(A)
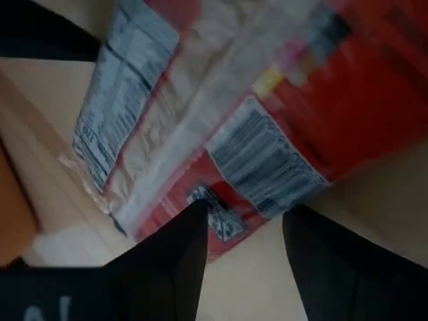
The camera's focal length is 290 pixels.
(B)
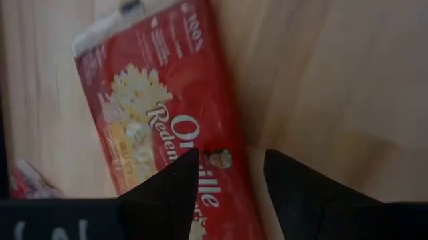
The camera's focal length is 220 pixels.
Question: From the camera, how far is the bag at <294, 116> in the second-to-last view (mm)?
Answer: The distance from the camera to the bag at <294, 116> in the second-to-last view is 86 mm.

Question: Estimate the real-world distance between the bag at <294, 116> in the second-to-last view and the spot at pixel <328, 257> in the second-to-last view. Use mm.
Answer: The distance of the bag at <294, 116> in the second-to-last view from the spot at pixel <328, 257> in the second-to-last view is about 41 mm.

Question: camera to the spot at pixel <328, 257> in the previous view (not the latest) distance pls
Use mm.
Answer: Looking through the camera, the spot at pixel <328, 257> in the previous view (not the latest) is about 69 mm away.

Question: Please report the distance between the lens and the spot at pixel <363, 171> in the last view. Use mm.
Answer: The spot at pixel <363, 171> in the last view lies at roughly 98 mm from the camera.

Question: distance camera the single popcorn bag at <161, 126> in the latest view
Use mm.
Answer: The single popcorn bag at <161, 126> in the latest view appears at a camera distance of 124 mm.

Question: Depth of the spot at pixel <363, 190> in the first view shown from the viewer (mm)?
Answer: The camera is separated from the spot at pixel <363, 190> in the first view shown by 93 mm.

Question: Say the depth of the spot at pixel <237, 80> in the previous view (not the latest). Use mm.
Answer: The spot at pixel <237, 80> in the previous view (not the latest) sits 94 mm from the camera.

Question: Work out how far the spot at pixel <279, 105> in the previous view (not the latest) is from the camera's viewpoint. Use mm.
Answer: The camera sees the spot at pixel <279, 105> in the previous view (not the latest) at a depth of 88 mm.

